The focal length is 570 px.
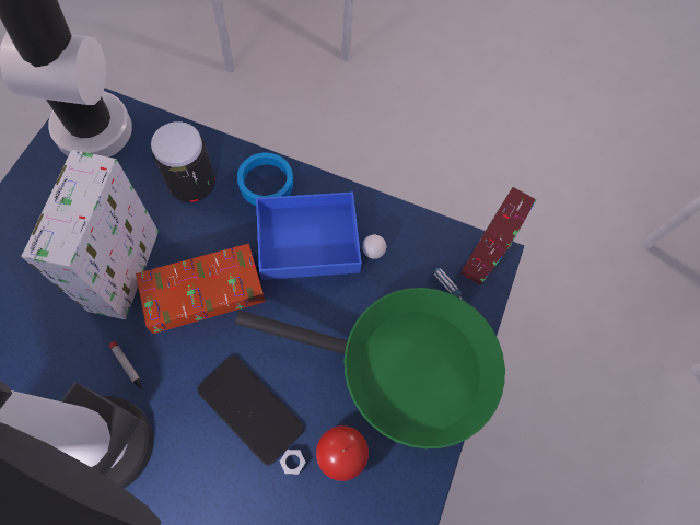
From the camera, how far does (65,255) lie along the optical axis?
2.287ft

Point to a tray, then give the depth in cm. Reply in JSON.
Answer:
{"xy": [307, 235], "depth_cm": 96.5}

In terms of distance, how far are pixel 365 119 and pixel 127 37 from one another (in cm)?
84.1

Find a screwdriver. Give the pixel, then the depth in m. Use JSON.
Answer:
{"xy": [446, 282], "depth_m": 0.933}

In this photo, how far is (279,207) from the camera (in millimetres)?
978

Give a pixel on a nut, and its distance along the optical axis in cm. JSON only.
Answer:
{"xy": [284, 462], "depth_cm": 81.2}

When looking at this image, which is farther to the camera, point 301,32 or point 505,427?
point 301,32

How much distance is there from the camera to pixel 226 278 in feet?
2.920

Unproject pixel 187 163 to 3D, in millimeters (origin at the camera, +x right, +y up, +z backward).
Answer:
(-248, 151, -877)

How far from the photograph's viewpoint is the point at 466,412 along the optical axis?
865 mm

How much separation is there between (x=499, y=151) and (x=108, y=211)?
4.377 ft

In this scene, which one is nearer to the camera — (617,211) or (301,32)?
(617,211)

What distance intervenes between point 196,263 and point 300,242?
6.79 inches

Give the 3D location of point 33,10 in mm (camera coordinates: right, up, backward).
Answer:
(-416, 331, -753)

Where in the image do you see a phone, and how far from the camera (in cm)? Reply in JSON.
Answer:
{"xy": [251, 410], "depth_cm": 84.5}

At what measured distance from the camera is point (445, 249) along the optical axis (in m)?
0.972

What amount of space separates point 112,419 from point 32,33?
527mm

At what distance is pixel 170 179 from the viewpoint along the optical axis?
0.912 meters

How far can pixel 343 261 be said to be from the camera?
0.950 meters

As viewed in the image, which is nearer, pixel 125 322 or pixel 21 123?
pixel 125 322

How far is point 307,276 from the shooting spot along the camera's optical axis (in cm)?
93.8
